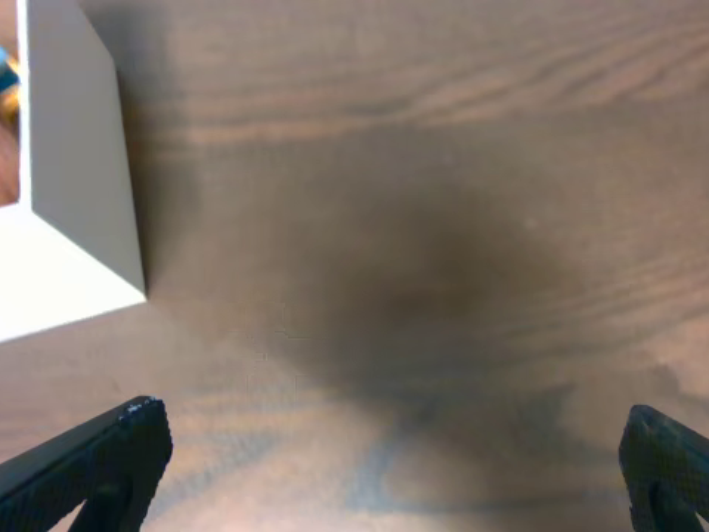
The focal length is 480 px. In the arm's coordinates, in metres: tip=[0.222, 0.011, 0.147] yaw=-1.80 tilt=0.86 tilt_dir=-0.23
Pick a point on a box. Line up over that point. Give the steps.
Box: at (30, 265)
Going straight down, the gripper lands at: (387, 466)
Gap right in the picture ~ -0.155 m
Gap up in the picture ~ 0.076 m
Picture right, in the arm's axes = (cos(yaw), sin(yaw)) = (cos(-1.80), sin(-1.80)) = (-0.227, -0.974)
Picture up, in the arm's axes = (-sin(yaw), cos(yaw)) = (0.974, -0.227)
Move = gap right * picture right + gap up * picture up = -0.155 * (-0.227, -0.974) + 0.076 * (0.974, -0.227) = (0.109, 0.134) m
New position = tip + move = (0.222, 0.011) + (0.109, 0.134) = (0.331, 0.145) m
Distance to move = sqrt(0.109**2 + 0.134**2) = 0.173 m
Lined up before the move (within 0.02 m)? 0.173 >= 0.02, so no
